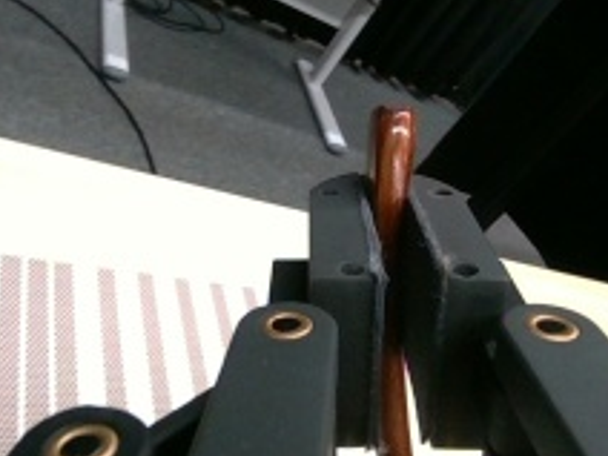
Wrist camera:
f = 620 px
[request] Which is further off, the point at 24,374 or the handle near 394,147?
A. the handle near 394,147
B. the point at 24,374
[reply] B. the point at 24,374
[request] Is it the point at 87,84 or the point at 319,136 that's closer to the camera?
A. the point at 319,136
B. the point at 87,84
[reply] B. the point at 87,84
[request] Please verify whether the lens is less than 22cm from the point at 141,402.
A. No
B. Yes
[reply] A. No
